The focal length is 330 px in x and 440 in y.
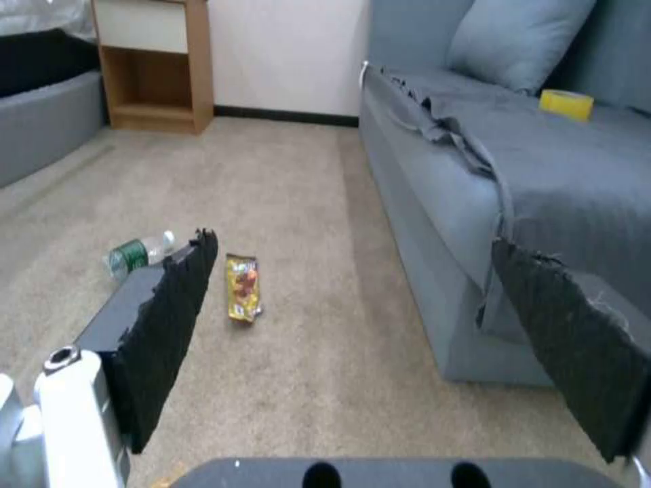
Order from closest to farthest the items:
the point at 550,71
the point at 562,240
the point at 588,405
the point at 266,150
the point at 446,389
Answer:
1. the point at 588,405
2. the point at 562,240
3. the point at 446,389
4. the point at 550,71
5. the point at 266,150

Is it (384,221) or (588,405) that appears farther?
(384,221)

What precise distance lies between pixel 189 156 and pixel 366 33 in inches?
40.96

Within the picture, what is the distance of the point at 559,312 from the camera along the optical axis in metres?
0.091

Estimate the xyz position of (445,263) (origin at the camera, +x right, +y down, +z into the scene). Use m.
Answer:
(0.214, 0.025, 0.591)

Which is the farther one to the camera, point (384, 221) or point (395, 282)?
point (384, 221)

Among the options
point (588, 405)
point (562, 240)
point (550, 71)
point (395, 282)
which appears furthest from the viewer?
point (550, 71)

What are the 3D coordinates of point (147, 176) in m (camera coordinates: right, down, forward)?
(-0.642, -0.185, 1.183)

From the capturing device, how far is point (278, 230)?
0.985 metres

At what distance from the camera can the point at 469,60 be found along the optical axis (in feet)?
4.432

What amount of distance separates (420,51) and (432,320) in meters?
1.296

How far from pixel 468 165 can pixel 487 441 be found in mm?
340

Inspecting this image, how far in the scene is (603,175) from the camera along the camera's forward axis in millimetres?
496

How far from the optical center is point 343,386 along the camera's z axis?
59.6cm

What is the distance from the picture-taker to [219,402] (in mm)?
548

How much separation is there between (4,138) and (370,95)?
120.8 cm

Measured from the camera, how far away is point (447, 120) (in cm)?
63.9

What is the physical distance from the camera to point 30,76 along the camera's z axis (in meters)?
1.120

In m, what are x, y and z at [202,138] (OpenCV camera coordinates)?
(-0.578, -0.374, 1.541)

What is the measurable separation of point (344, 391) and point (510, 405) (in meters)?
0.299

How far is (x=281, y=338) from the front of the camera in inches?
26.29

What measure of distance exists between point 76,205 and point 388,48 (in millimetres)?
1389

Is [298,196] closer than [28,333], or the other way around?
[28,333]
